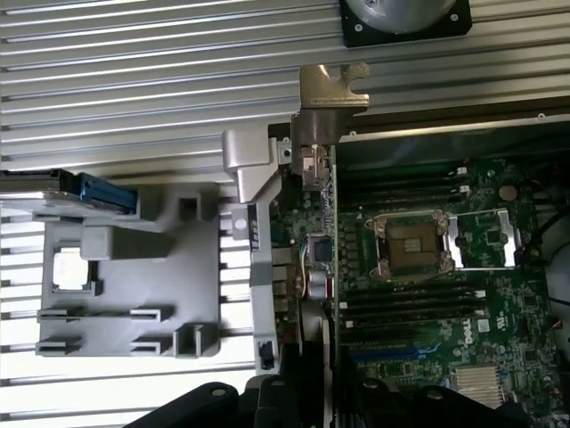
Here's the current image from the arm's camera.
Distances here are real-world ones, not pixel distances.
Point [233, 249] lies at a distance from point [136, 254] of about 0.12 m.
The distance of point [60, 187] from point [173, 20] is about 0.30 m.
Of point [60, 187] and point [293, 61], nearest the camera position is point [60, 187].
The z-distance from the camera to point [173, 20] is 0.46 m.
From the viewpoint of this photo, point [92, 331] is 0.42 m away.
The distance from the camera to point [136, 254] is 0.34 m.
